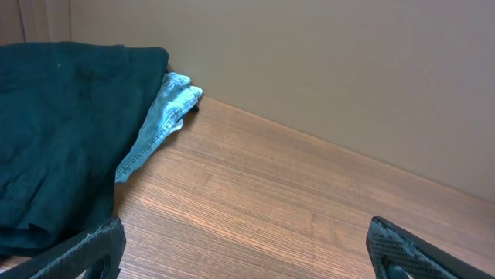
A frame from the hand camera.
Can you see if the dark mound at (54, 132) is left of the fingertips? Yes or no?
Yes.
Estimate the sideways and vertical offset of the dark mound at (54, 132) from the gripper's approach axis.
Left 201 millimetres; down 34 millimetres.
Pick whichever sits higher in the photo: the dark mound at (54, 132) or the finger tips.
The dark mound at (54, 132).
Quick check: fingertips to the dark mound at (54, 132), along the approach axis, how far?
Approximately 164 millimetres.
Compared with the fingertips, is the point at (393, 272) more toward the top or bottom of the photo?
Bottom.
